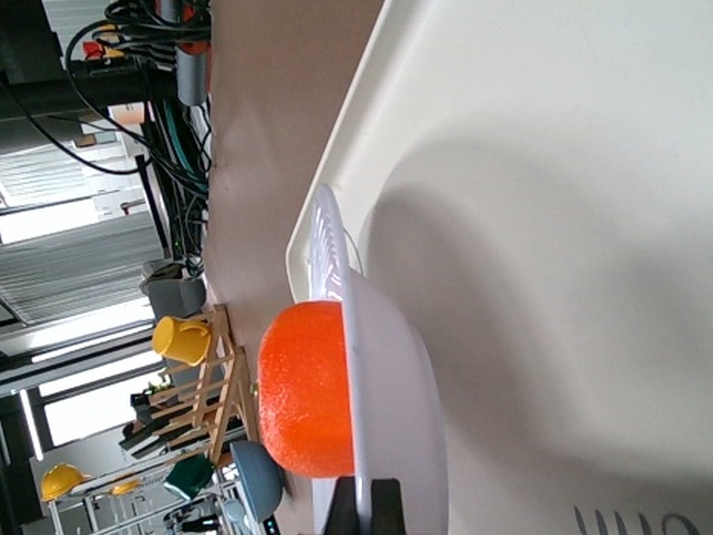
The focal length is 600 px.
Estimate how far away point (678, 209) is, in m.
0.130
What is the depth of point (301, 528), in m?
0.890
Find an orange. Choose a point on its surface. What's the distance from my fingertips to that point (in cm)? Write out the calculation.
Where the fingertips would meet: at (372, 508), depth ≈ 16.4 cm
Orange: at (302, 385), depth ≈ 19.6 cm
Ahead = object depth - fingertip depth = 19.6 - 16.4 = 3.2 cm
Right of the fingertips ≈ -2.5 cm
Down from the fingertips ≈ -2.9 cm
Total distance = √(ahead² + right² + down²) = √(3.2² + (-2.5)² + (-2.9)²) = 5.0 cm
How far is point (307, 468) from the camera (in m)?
0.207
